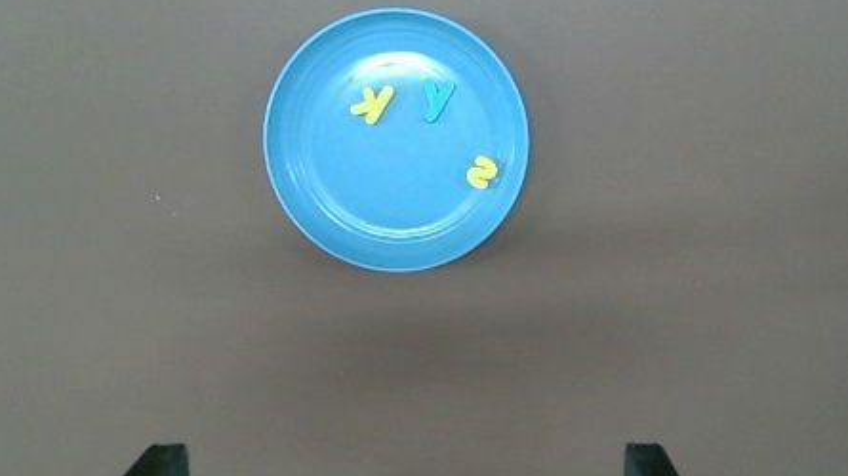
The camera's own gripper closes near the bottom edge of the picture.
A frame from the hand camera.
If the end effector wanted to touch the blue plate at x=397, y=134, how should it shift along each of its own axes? Looks like 3.5 centimetres left, 6.3 centimetres up and 41.0 centimetres forward.
